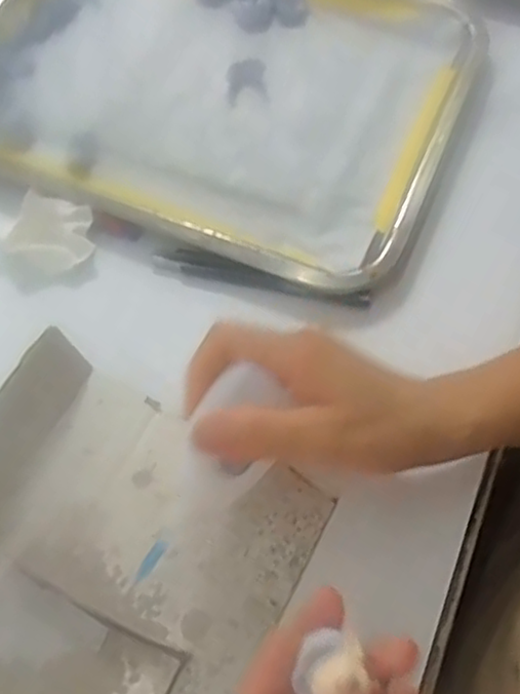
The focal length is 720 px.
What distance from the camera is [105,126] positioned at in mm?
490

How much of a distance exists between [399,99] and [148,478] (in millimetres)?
313

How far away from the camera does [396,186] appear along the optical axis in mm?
461

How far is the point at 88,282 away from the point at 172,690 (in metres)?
0.237

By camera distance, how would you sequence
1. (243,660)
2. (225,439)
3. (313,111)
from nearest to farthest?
(225,439)
(243,660)
(313,111)

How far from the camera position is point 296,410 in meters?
0.319

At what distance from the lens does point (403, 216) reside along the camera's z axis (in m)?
0.444

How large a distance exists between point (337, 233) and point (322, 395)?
0.523ft

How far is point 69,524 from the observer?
371 millimetres

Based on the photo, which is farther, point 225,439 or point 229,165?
point 229,165

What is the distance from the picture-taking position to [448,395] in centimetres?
34.7

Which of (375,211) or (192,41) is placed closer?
(375,211)

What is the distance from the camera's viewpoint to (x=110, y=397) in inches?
15.62

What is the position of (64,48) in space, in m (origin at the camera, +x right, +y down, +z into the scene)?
(-0.142, -0.216, 0.524)

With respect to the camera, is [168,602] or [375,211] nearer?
[168,602]

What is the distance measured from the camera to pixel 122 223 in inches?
17.54

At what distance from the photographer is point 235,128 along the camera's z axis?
1.629 ft

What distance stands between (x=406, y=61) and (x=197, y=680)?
0.424m

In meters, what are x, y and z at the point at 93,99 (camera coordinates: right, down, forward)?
(-0.116, -0.173, 0.503)

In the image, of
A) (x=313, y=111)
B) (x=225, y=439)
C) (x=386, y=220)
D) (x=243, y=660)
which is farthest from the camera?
(x=313, y=111)

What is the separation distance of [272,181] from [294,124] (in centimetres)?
5.4

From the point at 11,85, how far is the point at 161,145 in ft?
0.385

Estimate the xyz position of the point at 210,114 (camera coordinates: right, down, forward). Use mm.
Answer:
(-34, -163, 503)
